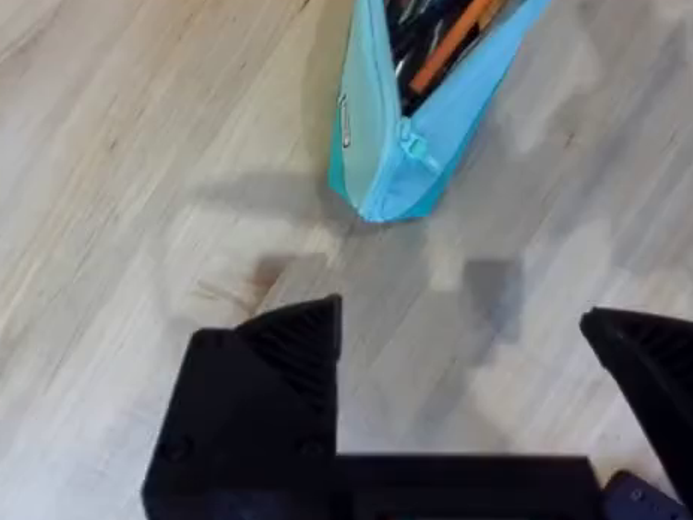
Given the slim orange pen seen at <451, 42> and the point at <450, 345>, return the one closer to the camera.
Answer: The slim orange pen seen at <451, 42>.
